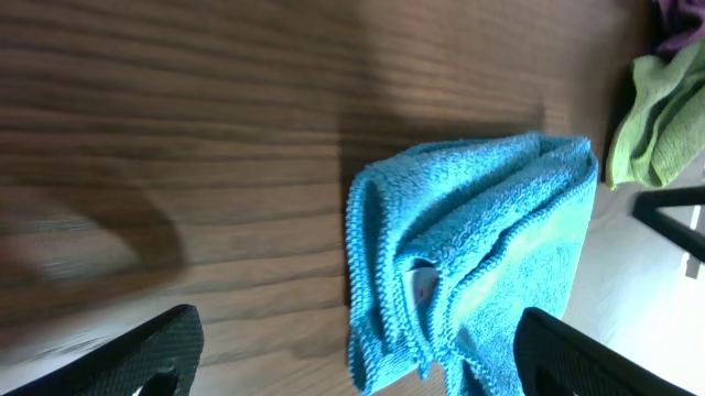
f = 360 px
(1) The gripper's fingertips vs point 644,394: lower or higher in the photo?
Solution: Higher
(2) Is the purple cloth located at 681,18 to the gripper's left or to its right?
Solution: Right
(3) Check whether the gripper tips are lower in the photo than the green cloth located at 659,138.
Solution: Yes
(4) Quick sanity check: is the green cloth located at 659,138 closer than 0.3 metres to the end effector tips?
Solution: No
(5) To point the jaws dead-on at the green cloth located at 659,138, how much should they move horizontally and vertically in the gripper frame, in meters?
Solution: Right 0.290 metres, down 0.024 metres
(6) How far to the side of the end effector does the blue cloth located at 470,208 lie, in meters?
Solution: Right 0.048 metres
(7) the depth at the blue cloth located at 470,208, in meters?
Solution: 0.145 metres
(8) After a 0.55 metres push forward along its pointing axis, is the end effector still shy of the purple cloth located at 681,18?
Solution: No
